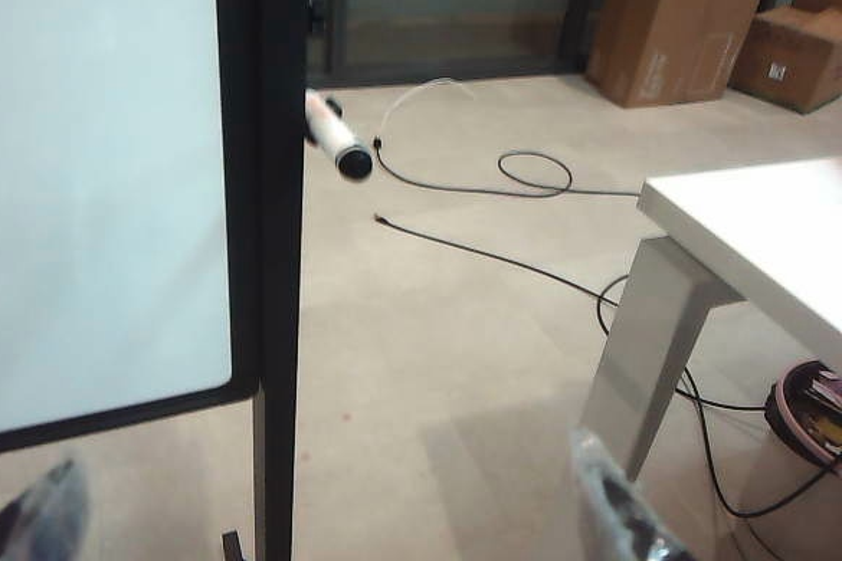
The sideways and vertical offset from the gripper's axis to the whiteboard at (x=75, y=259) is 14.5 cm left and 10.0 cm down.
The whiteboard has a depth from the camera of 31.3 cm.
